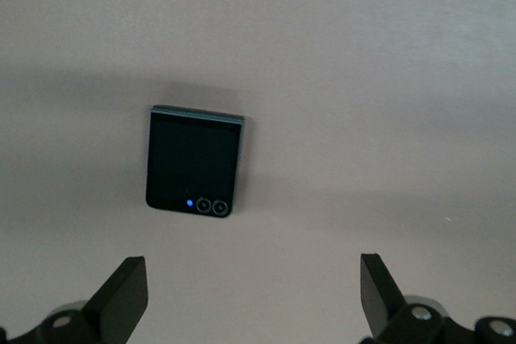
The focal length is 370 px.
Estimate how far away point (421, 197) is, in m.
0.300
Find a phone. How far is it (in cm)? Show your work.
Location: (193, 163)
Edge pixels: (184, 213), (198, 110)
Size in the image = sqrt((198 - 184)^2 + (213 - 110)^2) = 104 px
True size: about 8.3 cm
Depth = focal length * true size / size in the image = 370 * 8.3 / 104 = 29.5 cm
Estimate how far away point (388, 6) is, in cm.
27.0
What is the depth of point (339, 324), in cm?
32.6
